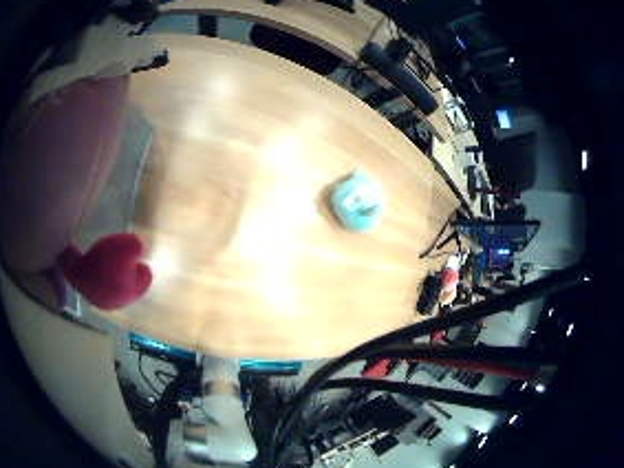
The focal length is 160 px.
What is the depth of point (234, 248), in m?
0.308
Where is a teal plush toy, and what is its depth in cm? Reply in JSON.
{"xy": [358, 197], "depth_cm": 28.3}
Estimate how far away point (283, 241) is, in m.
0.336
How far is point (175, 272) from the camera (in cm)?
27.3
